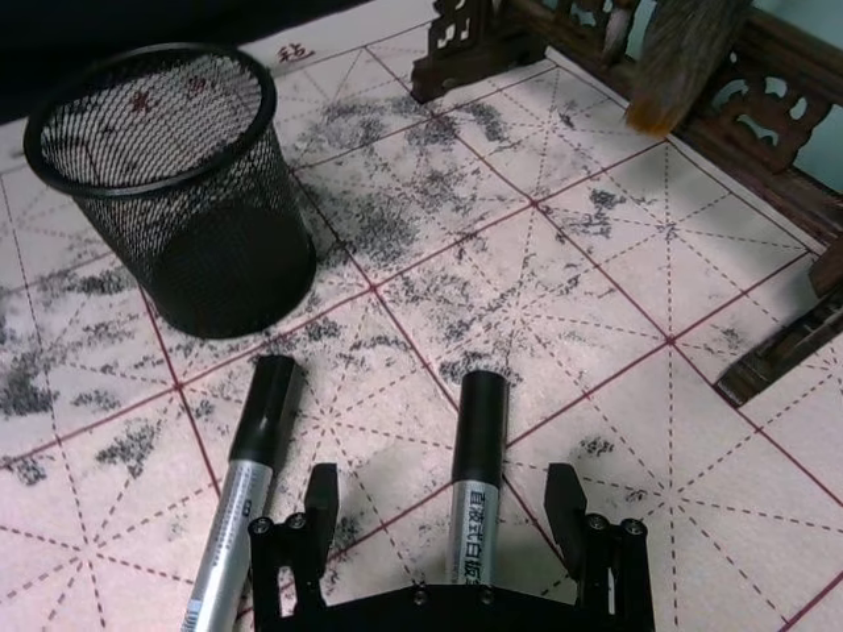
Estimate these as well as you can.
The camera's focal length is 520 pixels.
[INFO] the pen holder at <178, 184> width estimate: 8.3 cm
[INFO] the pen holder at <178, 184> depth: 16.6 cm
